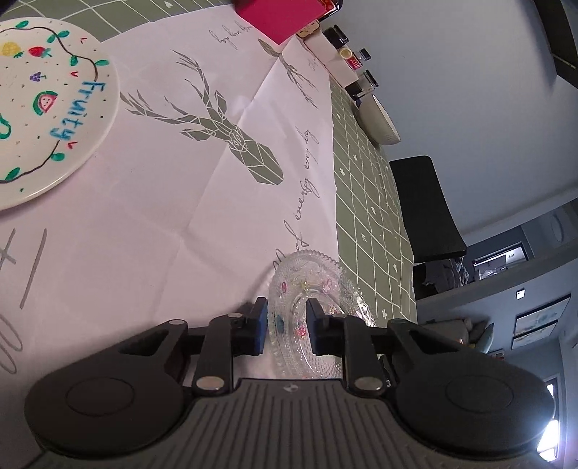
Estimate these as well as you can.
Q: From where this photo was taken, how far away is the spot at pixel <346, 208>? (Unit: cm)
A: 34.2 cm
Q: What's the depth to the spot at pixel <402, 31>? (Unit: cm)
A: 57.9 cm
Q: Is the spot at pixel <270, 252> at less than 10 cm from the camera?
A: no
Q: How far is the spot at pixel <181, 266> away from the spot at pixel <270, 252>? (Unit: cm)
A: 7.3 cm
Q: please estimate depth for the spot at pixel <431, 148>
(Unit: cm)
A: 89.6 cm
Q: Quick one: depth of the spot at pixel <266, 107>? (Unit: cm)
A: 27.1 cm
